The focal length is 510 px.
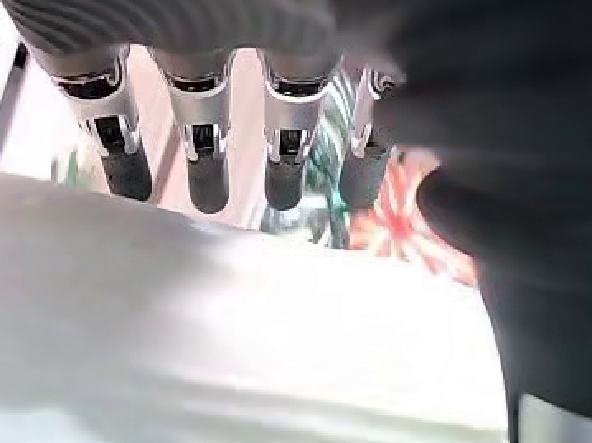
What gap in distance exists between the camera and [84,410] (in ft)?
0.31

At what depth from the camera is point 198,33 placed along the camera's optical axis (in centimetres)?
8.3

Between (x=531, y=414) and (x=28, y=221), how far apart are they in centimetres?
10.6

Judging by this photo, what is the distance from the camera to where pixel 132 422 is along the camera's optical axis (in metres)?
0.09

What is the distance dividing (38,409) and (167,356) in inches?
1.06

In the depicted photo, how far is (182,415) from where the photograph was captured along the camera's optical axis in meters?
0.10

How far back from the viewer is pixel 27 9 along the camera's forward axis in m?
0.08

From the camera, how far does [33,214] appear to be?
0.12 m

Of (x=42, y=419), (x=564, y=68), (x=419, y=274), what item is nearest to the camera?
(x=564, y=68)

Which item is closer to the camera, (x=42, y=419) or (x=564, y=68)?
(x=564, y=68)

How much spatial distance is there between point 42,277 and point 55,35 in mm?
48

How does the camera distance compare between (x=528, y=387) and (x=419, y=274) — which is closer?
(x=528, y=387)

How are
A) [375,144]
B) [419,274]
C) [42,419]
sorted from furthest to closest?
[375,144] → [419,274] → [42,419]

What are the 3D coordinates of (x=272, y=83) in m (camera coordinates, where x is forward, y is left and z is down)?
(0.144, 0.007, -0.035)

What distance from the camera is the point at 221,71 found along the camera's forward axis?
140mm

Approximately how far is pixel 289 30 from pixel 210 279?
0.190 ft

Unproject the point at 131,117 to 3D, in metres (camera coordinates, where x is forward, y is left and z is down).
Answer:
(0.142, 0.044, -0.027)

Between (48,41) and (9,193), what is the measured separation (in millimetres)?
42

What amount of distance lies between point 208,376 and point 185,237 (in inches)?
1.59

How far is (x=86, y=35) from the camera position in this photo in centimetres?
8.9

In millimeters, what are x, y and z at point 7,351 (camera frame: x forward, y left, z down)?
(97, 58, 26)

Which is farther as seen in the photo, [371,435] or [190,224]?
[190,224]

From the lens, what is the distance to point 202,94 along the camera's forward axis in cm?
14.5
